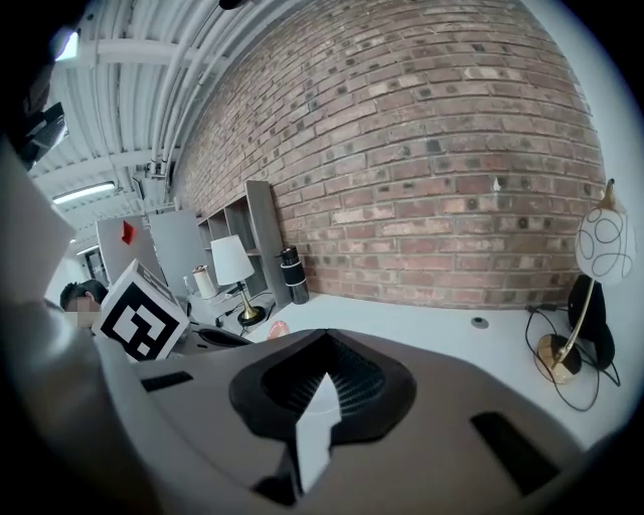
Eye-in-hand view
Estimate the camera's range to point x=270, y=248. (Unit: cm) Maybe 67.7cm.
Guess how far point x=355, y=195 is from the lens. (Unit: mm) Its depth is about 495mm.
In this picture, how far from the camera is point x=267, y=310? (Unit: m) About 0.686m.
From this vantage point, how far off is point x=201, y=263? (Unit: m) 1.331m from the camera.
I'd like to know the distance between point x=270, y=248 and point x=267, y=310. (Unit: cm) 29.7cm
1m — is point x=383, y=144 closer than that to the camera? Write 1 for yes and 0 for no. 1
